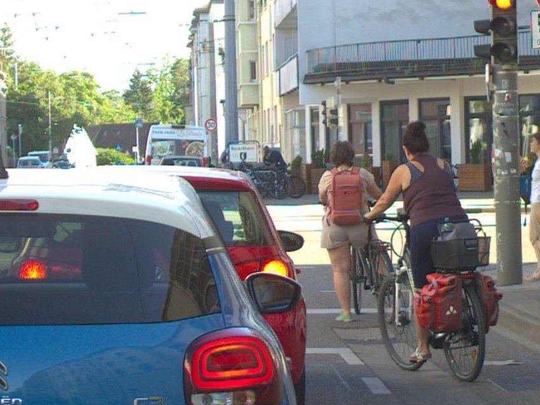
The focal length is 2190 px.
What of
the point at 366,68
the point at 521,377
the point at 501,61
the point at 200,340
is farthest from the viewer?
the point at 366,68

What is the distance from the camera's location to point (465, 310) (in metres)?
14.5

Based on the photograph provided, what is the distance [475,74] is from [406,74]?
266cm

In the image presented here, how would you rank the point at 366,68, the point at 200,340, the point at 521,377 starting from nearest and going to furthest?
the point at 200,340
the point at 521,377
the point at 366,68

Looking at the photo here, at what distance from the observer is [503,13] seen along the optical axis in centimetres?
7406

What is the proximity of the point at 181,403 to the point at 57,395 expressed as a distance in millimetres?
328

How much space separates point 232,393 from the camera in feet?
19.1

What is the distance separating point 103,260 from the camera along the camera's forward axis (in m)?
5.78

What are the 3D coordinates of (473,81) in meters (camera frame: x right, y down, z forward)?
(6.55, -3.87, 70.30)

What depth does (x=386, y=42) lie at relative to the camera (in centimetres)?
7382

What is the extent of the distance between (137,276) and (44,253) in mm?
262

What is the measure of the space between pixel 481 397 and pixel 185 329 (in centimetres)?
858

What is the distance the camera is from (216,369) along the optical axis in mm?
5799

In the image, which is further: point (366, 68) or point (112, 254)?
point (366, 68)

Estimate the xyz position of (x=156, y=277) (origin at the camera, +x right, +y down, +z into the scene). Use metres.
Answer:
(-0.30, 0.20, 5.86)

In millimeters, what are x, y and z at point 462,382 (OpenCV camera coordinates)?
(1333, 1240, 15125)

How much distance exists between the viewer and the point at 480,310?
1433 cm

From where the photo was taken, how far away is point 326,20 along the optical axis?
243ft

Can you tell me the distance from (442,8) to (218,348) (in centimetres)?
6875

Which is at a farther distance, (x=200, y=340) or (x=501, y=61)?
(x=501, y=61)

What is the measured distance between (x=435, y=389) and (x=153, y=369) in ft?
30.3

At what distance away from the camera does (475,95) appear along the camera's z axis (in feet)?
231

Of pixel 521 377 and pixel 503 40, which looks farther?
pixel 503 40
